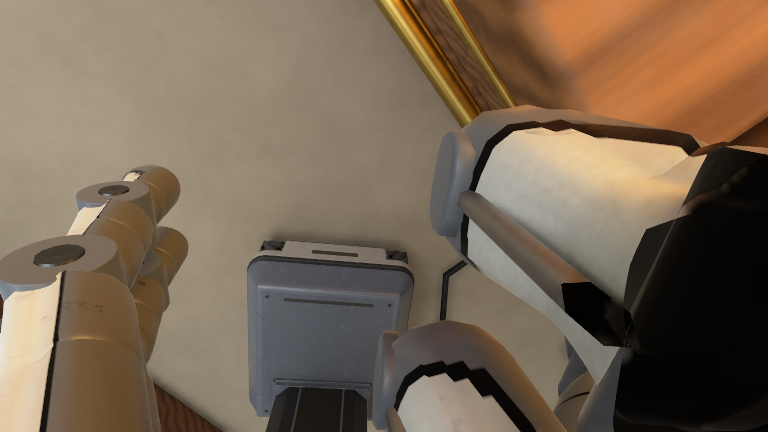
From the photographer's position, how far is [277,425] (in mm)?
930

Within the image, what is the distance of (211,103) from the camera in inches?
40.18

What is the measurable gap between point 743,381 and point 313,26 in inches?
43.41

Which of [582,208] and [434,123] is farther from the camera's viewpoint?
[434,123]

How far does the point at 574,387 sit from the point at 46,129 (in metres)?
1.42

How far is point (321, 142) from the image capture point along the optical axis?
1.07 meters

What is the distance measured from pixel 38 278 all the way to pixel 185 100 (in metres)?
1.14

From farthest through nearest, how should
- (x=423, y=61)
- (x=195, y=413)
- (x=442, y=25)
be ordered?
1. (x=195, y=413)
2. (x=442, y=25)
3. (x=423, y=61)

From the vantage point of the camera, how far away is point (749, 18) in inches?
6.55

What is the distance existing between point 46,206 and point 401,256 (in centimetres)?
111.8

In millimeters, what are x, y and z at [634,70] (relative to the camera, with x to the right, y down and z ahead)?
(122, -71, 172)

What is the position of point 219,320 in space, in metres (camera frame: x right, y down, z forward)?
(-0.594, 0.377, 1.276)

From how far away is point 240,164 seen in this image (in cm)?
108.6

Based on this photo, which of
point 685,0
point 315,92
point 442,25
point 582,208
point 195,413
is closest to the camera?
point 582,208

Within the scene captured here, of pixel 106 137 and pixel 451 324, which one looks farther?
pixel 106 137

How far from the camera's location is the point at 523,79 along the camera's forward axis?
20.6cm

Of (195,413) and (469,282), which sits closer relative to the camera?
(469,282)

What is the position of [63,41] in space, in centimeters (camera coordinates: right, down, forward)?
(-85.8, -46.7, 94.7)

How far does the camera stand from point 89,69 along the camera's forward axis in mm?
974

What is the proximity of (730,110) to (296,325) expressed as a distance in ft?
3.23

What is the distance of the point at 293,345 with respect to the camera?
1.01 m

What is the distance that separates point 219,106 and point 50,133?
1.631ft

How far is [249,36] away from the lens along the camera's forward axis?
96.6 cm
